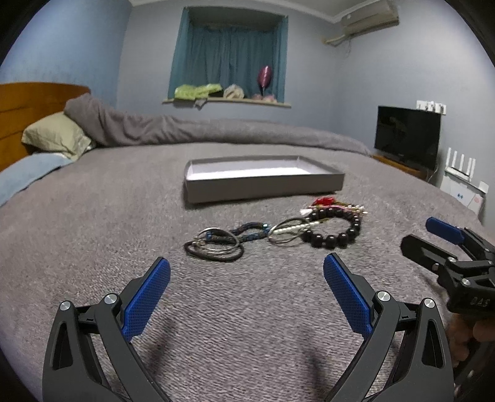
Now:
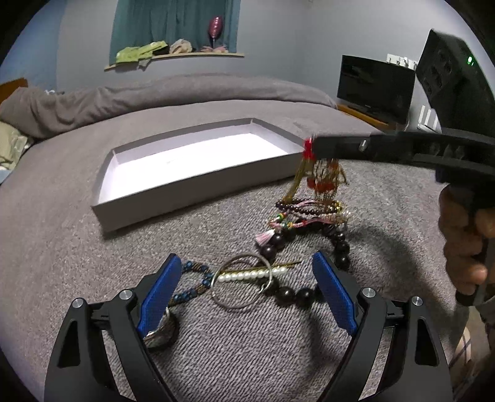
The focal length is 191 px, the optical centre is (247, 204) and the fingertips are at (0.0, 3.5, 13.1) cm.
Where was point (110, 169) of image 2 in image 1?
[189, 172]
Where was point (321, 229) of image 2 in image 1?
[343, 215]
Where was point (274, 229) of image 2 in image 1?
[312, 209]
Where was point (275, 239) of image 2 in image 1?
[312, 215]
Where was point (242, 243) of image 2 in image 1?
[290, 216]
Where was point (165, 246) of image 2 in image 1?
[237, 215]
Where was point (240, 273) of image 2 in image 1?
[289, 227]
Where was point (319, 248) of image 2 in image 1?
[340, 224]
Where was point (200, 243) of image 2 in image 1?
[262, 215]
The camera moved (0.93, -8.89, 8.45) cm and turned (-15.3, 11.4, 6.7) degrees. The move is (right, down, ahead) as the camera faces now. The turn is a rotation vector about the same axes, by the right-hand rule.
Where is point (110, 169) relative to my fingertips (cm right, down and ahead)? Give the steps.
Same point in image 1: (189, 172)
Lens distortion: too large to triangulate
Depth by eye ≈ 24.5 cm
Right of the camera ≈ -22.1 cm
Down from the camera ≈ -5.5 cm
Offset = (right, down, depth) - fingertips = (-22.1, -5.5, 24.5) - (0.0, 3.5, 13.1) = (-22.1, -9.0, 11.4) cm
Between the fingers? no
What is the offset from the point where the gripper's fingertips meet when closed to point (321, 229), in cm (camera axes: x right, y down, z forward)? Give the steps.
Same point in image 1: (343, 215)
Lens distortion: small
With the camera's turn undone = (343, 215) rotated by (15.3, -11.4, -6.7) degrees = (299, 156)
Disparity in y = 156 - 229 = -73 px
Pixels from centre = 156 - 204 = -48 px
Depth = (focal length · move down - pixels from centre · move ahead) / disparity = (191 · (-8.89) - (-48) · 8.45) / (-73) = (-1697.99 - (-405.6)) / (-73) = -1292.39 / (-73) = 17.7 cm
Right of the camera ≈ 7.3 cm
Down from the camera ≈ 2.5 cm
Offset = (right, down, depth) - fingertips = (7.3, 2.5, 17.7) - (0.0, 3.5, 13.1) = (7.3, -1.0, 4.6) cm
Between the fingers? no
